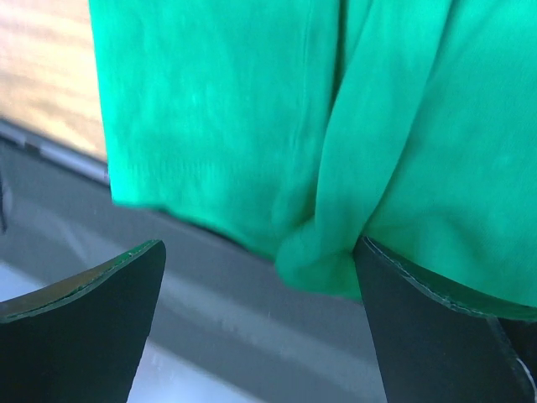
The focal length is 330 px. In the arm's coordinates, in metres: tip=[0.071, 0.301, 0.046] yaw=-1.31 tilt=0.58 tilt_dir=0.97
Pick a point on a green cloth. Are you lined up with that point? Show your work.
Green cloth: pixel (294, 126)
Spot straight below the gripper: (270, 232)
Gap right in the picture ≈ 0.011 m
Gap up in the picture ≈ 0.051 m
Picture right, in the arm's axes = (cos(yaw), sin(yaw)) = (cos(-1.31), sin(-1.31)) = (0.258, -0.966)
Picture up, in the arm's axes = (-sin(yaw), cos(yaw)) = (0.966, 0.258)
Move = gap right × picture right + gap up × picture up = 0.011 × (0.258, -0.966) + 0.051 × (0.966, 0.258) = (0.052, 0.003) m
Target = tip + move = (0.071, 0.301) + (0.052, 0.003) = (0.123, 0.304) m
Length of the move = √(0.052² + 0.003²) = 0.052 m
Lined up (within 0.02 m)? 0.052 ≥ 0.02, so no
